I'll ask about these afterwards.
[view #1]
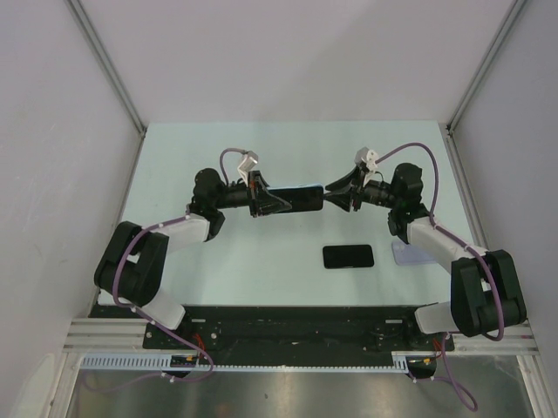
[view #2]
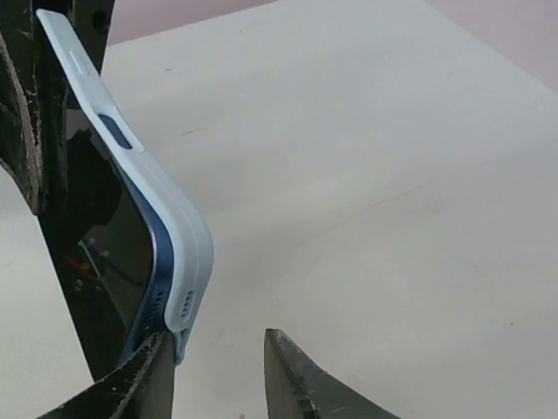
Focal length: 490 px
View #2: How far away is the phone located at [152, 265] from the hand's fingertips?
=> 3.7 cm.
